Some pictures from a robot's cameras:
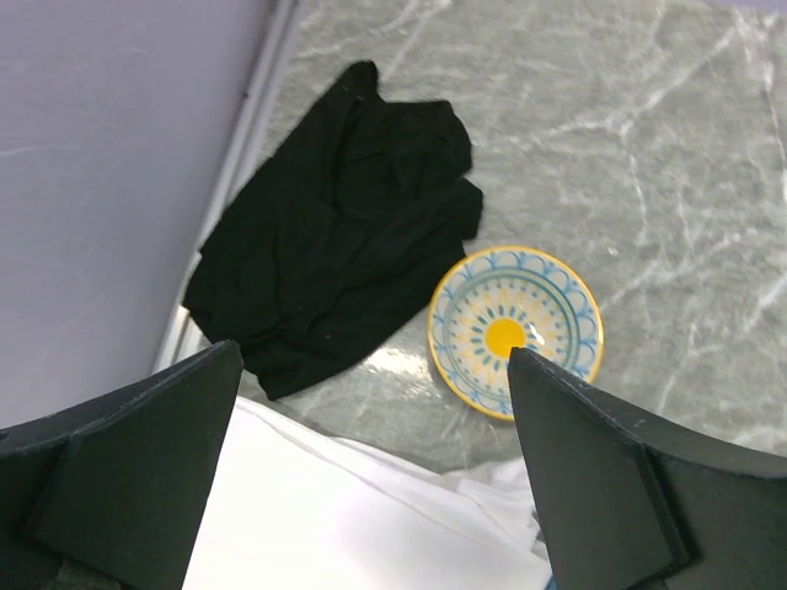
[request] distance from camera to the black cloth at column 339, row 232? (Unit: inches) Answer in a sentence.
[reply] The depth is 15.4 inches.
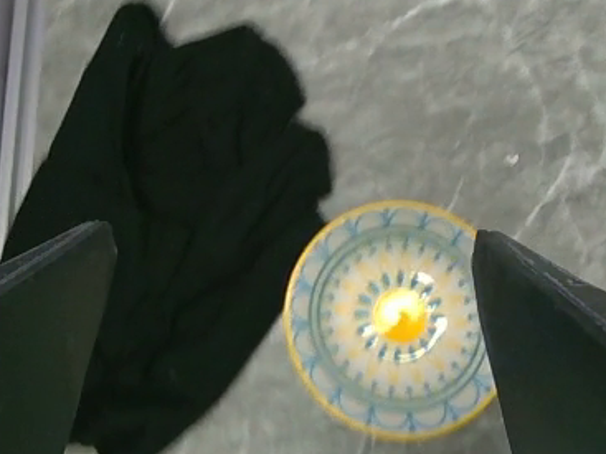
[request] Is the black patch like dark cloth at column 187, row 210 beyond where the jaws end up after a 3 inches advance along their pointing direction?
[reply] Yes.
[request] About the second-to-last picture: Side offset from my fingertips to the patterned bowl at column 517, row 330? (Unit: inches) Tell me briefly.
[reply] Approximately 4.1 inches right.
